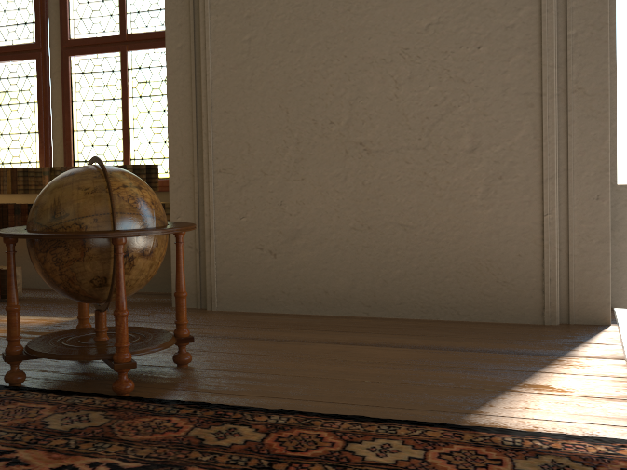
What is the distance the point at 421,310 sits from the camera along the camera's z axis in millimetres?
7348

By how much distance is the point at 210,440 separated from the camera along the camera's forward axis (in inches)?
157

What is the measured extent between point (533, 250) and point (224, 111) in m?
3.07

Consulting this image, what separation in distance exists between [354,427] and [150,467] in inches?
42.4

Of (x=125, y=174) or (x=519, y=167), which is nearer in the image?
(x=125, y=174)

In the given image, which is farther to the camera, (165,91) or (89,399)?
(165,91)

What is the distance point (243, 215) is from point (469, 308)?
223cm

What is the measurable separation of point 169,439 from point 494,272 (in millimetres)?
3919

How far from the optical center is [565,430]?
13.8ft

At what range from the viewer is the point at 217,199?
7.87 meters

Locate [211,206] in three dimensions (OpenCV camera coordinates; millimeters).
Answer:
(-974, -277, 7873)

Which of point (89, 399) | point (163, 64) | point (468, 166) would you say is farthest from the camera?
point (163, 64)

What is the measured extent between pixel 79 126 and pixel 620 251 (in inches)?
233

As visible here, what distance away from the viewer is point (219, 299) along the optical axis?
7.93m

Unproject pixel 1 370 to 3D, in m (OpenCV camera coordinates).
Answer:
(-2.12, 0.93, 5.54)

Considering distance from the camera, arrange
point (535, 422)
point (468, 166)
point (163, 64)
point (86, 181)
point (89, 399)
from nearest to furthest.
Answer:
1. point (535, 422)
2. point (89, 399)
3. point (86, 181)
4. point (468, 166)
5. point (163, 64)

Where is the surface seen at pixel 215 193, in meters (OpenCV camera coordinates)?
(-0.94, -0.40, 7.86)

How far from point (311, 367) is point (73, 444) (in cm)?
203

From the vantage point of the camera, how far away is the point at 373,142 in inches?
290

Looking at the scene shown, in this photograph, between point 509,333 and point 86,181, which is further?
point 509,333

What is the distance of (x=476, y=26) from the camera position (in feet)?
23.0

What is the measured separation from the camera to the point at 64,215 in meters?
4.90

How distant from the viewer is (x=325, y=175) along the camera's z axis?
752 centimetres
